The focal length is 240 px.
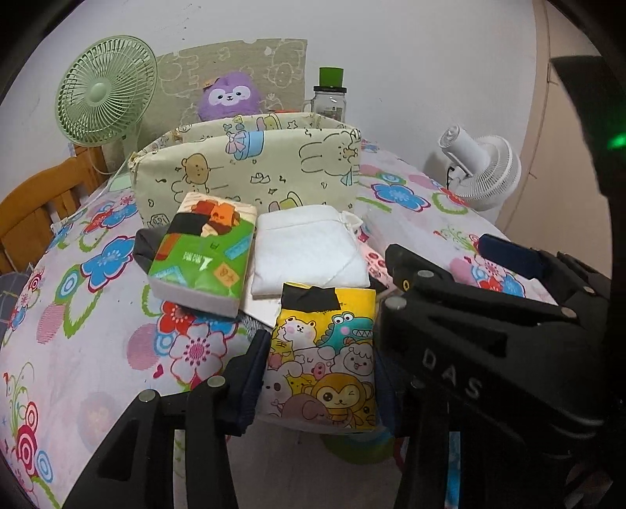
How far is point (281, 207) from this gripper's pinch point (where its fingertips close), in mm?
120

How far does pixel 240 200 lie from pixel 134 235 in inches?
6.41

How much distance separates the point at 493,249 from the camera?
5.38 inches

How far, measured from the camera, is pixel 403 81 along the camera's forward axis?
20.05 inches

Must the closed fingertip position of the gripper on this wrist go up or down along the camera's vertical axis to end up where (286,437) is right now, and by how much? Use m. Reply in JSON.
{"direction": "down", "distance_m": 0.049}

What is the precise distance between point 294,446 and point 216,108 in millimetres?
545

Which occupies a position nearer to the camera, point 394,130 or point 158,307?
point 158,307

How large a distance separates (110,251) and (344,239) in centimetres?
26.5

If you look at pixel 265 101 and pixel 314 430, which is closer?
pixel 314 430

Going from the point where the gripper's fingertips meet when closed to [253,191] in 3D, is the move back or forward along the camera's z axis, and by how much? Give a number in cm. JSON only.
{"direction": "forward", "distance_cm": 5.1}

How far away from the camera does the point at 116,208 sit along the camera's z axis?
0.283 meters

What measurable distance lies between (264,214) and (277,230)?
0.024 meters

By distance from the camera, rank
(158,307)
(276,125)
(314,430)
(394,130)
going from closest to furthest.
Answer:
(314,430) < (158,307) < (276,125) < (394,130)

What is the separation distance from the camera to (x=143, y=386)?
11.1 cm

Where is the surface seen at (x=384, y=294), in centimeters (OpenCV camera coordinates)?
(4.9, 1.4, 16.6)

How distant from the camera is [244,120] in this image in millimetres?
256

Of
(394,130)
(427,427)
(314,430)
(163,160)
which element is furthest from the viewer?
(394,130)

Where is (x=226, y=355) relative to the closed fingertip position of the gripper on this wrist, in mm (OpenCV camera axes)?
(-54, 15, 4)

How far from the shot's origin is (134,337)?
0.445 ft

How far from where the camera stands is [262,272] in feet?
0.431

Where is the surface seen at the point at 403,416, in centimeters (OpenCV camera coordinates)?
(2.7, 4.4, 6.2)

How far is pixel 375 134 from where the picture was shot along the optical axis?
2.046 feet

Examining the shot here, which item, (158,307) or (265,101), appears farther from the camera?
(265,101)

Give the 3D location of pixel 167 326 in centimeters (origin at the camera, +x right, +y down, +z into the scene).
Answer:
(-10.6, 3.8, 14.6)

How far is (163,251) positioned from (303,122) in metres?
0.264

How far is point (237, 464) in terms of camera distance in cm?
8.9

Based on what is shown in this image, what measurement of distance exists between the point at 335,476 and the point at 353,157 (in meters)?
0.223
